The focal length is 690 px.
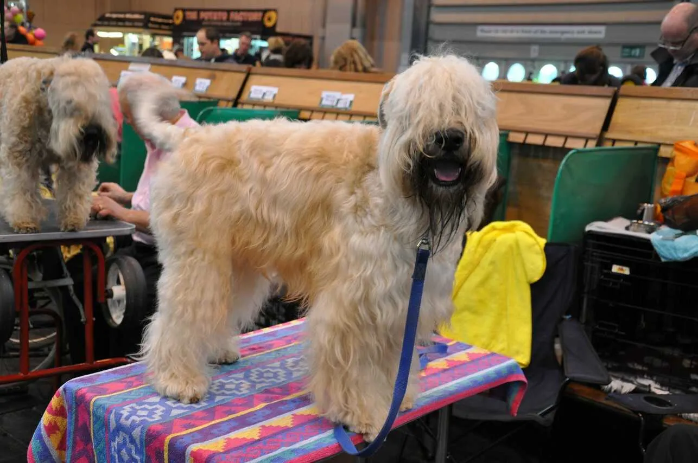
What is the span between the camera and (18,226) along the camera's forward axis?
2.95m

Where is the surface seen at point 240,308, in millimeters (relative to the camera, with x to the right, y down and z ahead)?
(-343, 243, 2174)

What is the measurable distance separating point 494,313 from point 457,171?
1.83 metres

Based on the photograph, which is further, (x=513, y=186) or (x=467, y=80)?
(x=513, y=186)

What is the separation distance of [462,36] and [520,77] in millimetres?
1094

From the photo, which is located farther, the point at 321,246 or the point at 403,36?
the point at 403,36

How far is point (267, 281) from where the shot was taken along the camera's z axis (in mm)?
2221

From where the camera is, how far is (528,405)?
302 cm

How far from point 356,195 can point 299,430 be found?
25.3 inches

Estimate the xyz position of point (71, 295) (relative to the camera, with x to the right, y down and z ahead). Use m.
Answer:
(-1.36, 0.32, 3.36)

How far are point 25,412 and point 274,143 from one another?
265 cm

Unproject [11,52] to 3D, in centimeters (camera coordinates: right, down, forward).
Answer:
(-417, -221, 847)

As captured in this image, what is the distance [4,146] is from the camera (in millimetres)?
2998

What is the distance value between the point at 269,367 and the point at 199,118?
8.19ft

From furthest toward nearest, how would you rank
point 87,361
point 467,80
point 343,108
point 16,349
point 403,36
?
point 403,36 → point 343,108 → point 16,349 → point 87,361 → point 467,80

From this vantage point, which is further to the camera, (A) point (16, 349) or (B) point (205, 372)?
(A) point (16, 349)

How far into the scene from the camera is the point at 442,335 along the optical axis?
2951 millimetres

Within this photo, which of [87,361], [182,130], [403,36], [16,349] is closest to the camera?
[182,130]

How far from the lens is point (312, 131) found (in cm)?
188

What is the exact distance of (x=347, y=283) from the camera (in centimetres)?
173

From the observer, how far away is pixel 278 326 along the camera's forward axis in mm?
2730

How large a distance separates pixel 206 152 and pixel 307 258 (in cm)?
40

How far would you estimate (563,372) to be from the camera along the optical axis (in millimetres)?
2902
